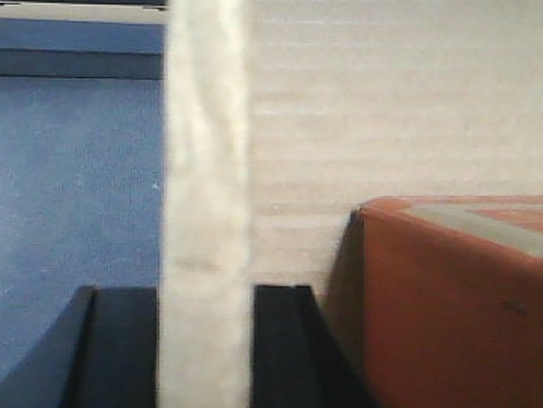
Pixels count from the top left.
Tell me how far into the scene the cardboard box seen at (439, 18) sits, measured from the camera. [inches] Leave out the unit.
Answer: 10.1
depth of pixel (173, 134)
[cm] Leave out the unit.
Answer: 7.6
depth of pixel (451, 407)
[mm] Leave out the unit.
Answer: 194
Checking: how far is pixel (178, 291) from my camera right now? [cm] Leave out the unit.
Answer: 7.8
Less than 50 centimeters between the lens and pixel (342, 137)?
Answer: yes
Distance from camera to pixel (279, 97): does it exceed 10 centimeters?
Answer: yes
